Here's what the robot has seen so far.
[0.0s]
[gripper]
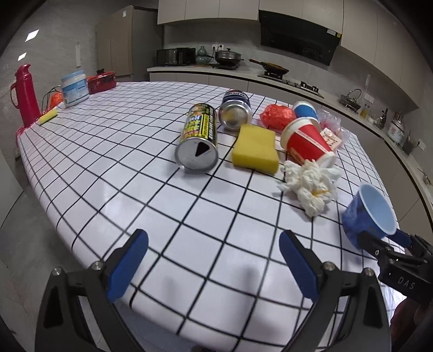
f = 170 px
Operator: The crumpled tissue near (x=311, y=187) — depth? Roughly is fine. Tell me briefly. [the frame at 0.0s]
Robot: About 169 millimeters from the camera.
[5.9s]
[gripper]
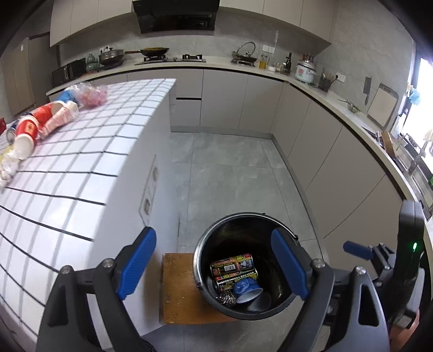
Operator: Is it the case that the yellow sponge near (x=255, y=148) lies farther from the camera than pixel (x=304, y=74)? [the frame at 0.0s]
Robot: no
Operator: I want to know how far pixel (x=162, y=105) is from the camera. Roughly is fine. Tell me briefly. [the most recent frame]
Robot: Roughly 354 millimeters.
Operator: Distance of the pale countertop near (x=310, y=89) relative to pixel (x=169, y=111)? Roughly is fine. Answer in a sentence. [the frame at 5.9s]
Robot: They're about 1279 millimeters apart.
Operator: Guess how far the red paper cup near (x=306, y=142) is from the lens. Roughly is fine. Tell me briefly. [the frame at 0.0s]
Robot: Somewhere near 208 millimeters.
